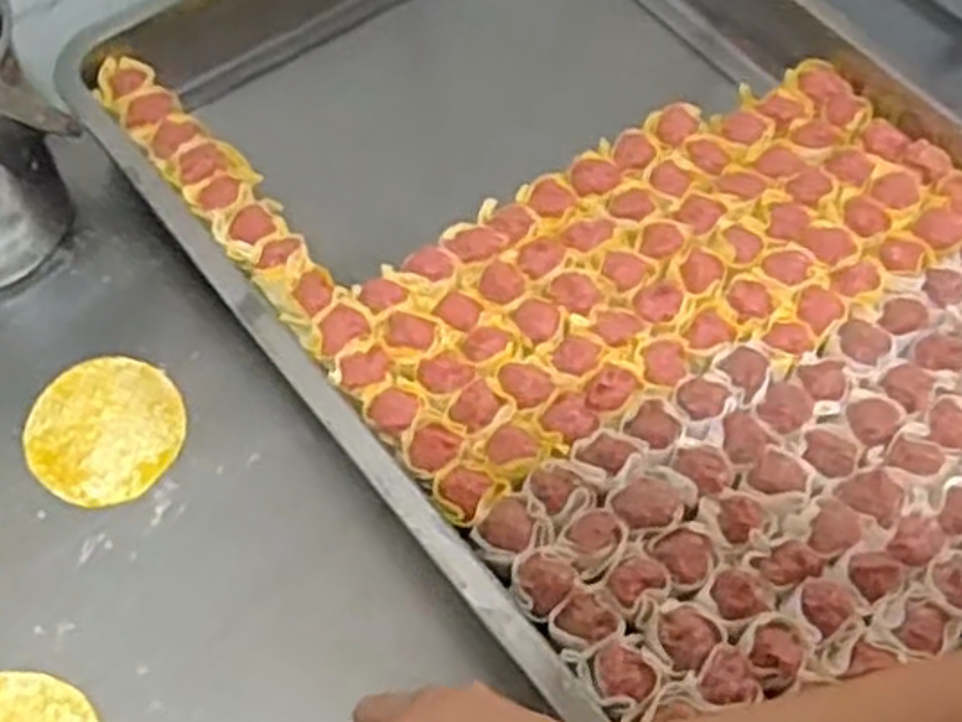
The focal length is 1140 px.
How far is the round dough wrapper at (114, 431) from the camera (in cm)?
60.1
